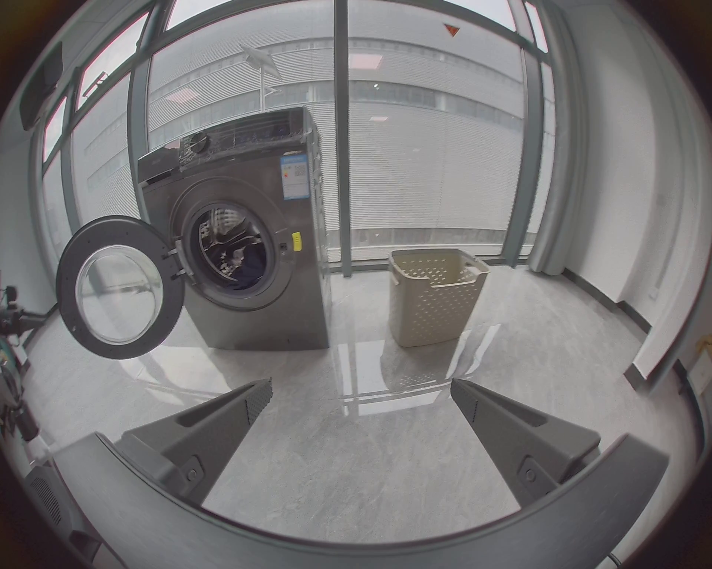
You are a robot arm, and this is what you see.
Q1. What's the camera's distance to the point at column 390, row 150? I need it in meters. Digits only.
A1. 1.026

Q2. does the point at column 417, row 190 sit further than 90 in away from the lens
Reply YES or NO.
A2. NO

